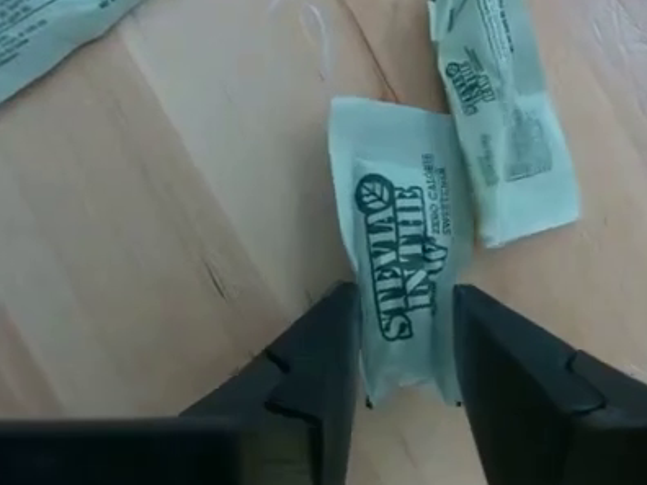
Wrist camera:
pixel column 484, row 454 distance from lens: 0.092 meters.
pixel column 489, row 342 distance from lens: 0.087 meters.
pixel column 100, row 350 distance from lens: 0.106 meters.
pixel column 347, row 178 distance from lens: 0.104 meters.
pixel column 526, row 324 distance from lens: 0.087 meters.
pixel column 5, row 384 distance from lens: 0.105 meters.
